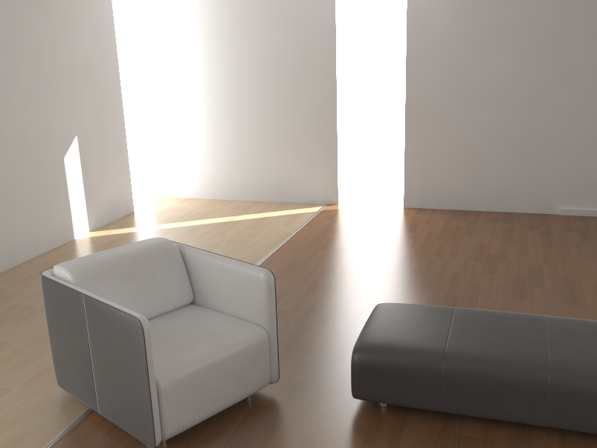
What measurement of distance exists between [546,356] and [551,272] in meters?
2.18

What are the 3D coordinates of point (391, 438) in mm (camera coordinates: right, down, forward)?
(410, 950, 2899)

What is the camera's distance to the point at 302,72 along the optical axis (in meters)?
6.87

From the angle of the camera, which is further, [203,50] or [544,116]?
[203,50]

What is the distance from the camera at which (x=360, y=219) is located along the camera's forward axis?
6507 millimetres

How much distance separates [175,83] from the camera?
7.35 m

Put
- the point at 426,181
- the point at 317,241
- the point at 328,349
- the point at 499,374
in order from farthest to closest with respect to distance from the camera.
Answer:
the point at 426,181, the point at 317,241, the point at 328,349, the point at 499,374

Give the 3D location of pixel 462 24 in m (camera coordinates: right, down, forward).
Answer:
(1.54, -1.87, 6.29)

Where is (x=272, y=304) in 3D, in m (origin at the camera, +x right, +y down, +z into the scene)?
(-0.13, 0.39, 3.15)

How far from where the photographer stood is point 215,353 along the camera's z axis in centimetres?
294

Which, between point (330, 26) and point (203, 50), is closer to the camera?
point (330, 26)

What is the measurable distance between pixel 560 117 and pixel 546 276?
2.07 m

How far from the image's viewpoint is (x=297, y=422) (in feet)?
9.98

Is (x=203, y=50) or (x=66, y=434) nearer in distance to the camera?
(x=66, y=434)

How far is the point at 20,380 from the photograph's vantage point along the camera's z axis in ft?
11.5

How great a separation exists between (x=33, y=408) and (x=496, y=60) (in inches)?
198

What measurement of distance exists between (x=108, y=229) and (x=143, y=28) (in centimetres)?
237

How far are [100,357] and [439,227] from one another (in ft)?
12.9

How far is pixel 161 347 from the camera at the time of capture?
299 centimetres

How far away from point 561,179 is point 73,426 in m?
5.07

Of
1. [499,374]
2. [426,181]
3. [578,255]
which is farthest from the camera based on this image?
[426,181]

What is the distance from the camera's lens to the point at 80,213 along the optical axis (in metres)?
6.23

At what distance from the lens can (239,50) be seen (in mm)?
7017
